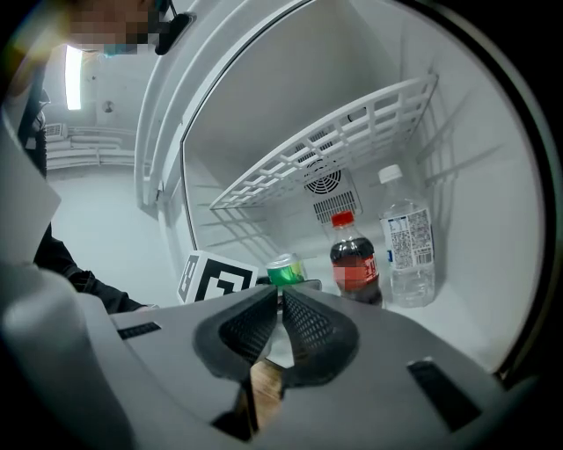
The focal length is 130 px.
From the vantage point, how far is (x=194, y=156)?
238mm

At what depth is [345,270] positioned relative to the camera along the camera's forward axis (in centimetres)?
15.2

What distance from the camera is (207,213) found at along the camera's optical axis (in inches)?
9.35

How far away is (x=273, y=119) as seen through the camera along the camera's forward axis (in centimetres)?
23.6

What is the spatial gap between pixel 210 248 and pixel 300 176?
207mm

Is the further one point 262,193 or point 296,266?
point 262,193

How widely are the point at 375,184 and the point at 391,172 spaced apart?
9.1 cm

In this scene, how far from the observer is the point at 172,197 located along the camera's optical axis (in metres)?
1.698

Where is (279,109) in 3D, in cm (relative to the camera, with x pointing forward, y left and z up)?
(21.3, 0.6, 21.9)

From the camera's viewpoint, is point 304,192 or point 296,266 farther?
point 304,192

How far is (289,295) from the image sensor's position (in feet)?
0.299

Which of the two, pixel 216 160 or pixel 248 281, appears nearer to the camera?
pixel 248 281

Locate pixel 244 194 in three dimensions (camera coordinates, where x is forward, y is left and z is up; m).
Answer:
(0.228, 0.068, 0.049)

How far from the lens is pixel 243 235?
288 millimetres

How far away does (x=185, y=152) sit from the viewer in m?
0.224

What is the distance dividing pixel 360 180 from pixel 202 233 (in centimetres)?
31.5

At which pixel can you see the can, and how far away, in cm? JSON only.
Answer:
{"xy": [283, 269], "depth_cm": 20.3}

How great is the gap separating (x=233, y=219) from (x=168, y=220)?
2.130 meters

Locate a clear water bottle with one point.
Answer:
(406, 251)

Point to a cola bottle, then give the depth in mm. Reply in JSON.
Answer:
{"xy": [355, 264], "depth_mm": 145}
